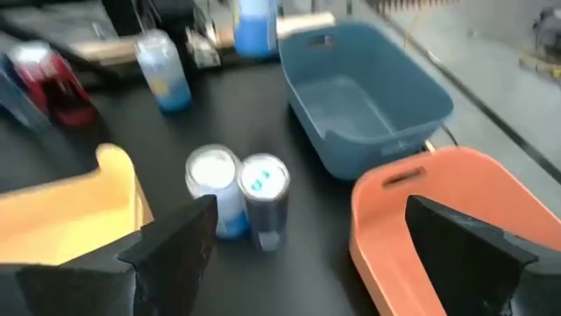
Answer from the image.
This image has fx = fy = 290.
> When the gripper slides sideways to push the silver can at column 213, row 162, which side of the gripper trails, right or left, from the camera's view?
right
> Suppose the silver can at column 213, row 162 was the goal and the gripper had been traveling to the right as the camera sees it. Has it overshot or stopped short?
overshot
